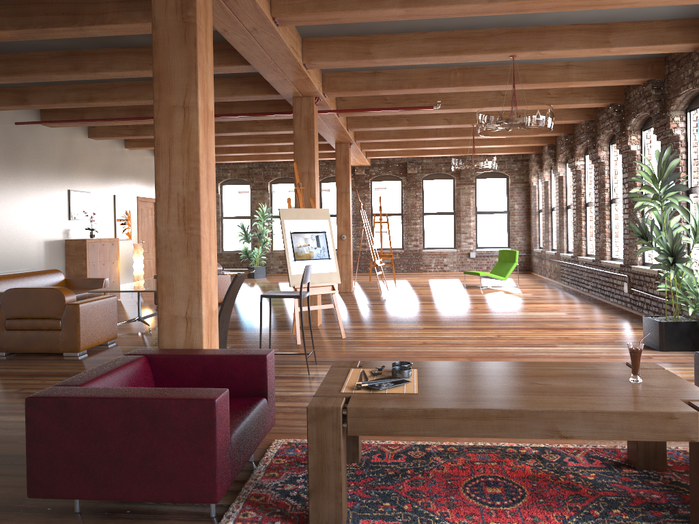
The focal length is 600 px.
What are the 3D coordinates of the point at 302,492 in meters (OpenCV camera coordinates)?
(-0.23, 1.26, 2.95)

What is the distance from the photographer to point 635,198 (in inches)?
241

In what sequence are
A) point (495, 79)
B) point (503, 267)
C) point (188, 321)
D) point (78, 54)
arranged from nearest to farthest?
point (188, 321) → point (78, 54) → point (495, 79) → point (503, 267)

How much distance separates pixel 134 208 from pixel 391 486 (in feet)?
38.2

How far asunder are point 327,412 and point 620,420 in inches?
46.7

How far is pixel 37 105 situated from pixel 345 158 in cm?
583

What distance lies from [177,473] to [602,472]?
6.96 ft

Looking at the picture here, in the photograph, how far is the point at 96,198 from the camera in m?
11.8

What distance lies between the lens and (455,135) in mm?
12201

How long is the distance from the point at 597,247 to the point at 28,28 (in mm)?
9155

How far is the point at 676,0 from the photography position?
4.94 metres

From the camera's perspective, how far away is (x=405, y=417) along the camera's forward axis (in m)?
2.52

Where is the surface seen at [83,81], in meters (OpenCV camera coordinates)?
(-3.64, -2.09, 8.28)

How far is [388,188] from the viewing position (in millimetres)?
17369

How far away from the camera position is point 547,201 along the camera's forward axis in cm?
1479

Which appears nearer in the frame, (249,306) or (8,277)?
(8,277)

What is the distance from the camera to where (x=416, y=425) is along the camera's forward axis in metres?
2.52

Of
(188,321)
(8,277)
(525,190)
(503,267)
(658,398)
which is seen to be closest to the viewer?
(658,398)

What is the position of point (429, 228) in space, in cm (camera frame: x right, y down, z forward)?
(229, -15, 1724)

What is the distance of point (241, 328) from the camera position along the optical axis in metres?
8.08

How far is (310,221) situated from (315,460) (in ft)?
16.2

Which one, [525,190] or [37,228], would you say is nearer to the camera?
[37,228]

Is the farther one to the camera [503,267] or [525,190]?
[525,190]
